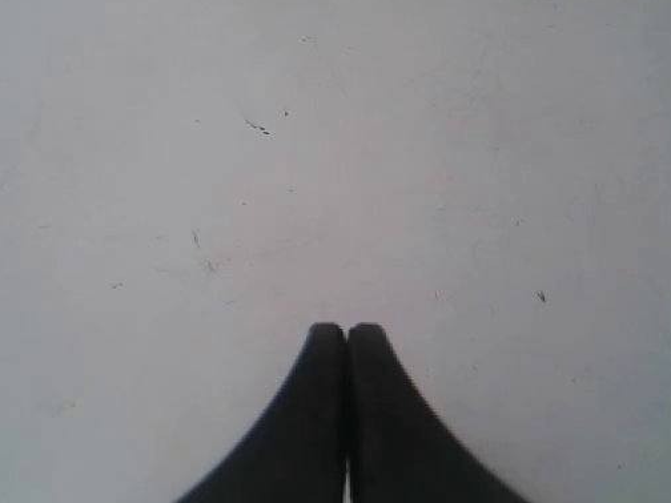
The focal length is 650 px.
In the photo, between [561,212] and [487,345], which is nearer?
[487,345]

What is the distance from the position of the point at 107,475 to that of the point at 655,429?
0.585 ft

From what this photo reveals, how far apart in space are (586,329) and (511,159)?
90mm

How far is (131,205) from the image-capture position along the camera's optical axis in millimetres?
281

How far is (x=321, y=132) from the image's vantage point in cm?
31.1

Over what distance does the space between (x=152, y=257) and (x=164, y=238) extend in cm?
1.0

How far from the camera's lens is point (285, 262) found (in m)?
0.263

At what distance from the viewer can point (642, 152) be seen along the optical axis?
1.006 ft

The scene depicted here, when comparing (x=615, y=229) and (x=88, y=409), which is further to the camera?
(x=615, y=229)

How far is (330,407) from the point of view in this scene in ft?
0.291

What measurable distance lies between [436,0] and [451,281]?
0.204 metres

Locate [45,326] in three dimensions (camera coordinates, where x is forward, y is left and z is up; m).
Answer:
(0.245, 0.106, -0.027)

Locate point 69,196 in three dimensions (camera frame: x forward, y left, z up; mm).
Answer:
(283, 114, 24)

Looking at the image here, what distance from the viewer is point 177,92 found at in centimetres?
32.7

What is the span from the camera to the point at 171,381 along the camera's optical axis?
0.232 m

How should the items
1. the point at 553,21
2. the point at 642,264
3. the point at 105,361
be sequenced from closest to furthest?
1. the point at 105,361
2. the point at 642,264
3. the point at 553,21

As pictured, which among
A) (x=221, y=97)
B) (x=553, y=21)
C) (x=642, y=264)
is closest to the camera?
(x=642, y=264)

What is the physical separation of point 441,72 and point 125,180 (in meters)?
0.170

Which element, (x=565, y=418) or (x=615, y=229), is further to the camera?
(x=615, y=229)

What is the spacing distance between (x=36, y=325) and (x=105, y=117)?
11.5 cm

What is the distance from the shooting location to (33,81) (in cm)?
33.0

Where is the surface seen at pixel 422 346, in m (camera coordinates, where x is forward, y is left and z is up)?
(0.242, -0.032, -0.034)

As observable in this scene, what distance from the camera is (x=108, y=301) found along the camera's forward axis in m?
0.252
